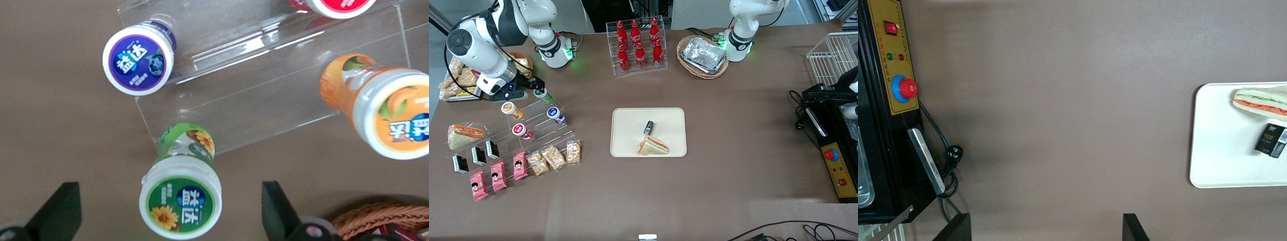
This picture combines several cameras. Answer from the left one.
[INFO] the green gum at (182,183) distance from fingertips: 45 millimetres
